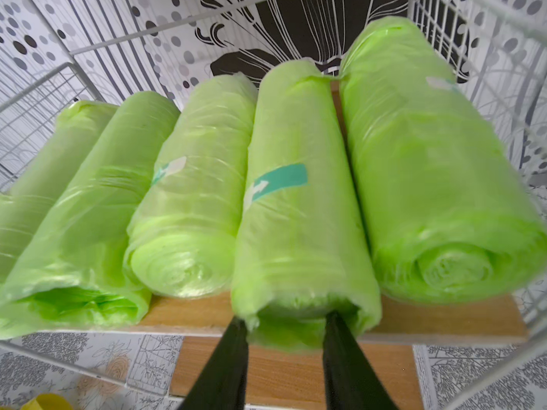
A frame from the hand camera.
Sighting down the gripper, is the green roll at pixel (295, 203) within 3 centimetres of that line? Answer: no
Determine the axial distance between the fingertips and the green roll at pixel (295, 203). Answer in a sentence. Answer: The approach depth from the fingertips to the green roll at pixel (295, 203) is about 0.9 centimetres.
